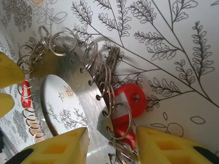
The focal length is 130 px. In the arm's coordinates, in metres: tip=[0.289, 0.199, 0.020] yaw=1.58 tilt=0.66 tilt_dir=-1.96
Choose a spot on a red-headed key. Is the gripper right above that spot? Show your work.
Red-headed key: at (132, 99)
Where the gripper would land: (112, 132)
Offset right in the picture: about 0.012 m
Offset up in the picture: about 0.025 m
Picture right, in the arm's axes = (cos(yaw), sin(yaw)) = (cos(1.58), sin(1.58)) = (-0.009, 1.000)
Picture up, in the arm's axes = (-sin(yaw), cos(yaw)) = (-1.000, -0.009)
Move = offset right * picture right + offset up * picture up = 0.012 * (-0.009, 1.000) + 0.025 * (-1.000, -0.009) = (-0.025, 0.012) m
New position = tip + move = (0.289, 0.199) + (-0.025, 0.012) = (0.264, 0.211) m
Length of the move = sqrt((-0.025)^2 + 0.012^2) = 0.028 m
Lined up (within 0.02 m)? 0.028 >= 0.02, so no
